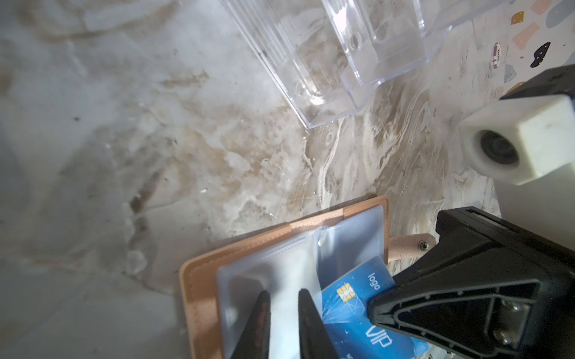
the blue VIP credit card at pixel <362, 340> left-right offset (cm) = 5.2 right
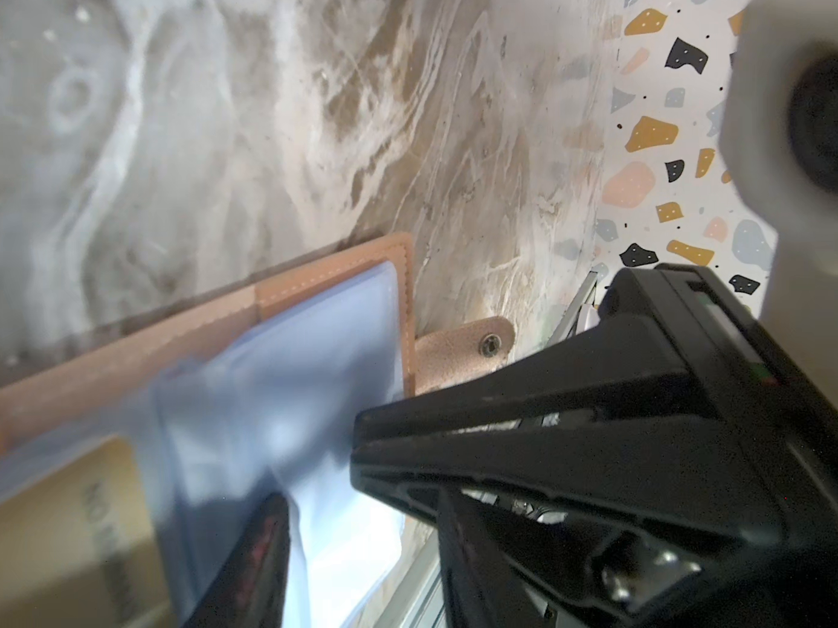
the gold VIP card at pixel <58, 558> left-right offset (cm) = 4.2 left
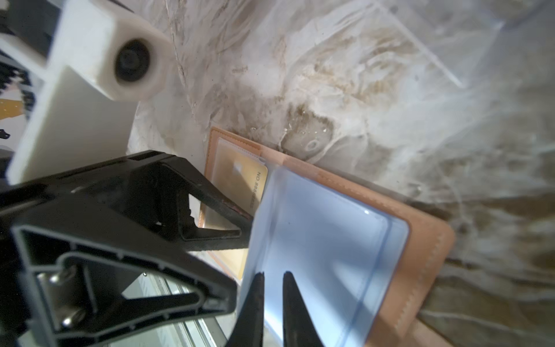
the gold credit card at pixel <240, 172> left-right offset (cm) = 2.4 left
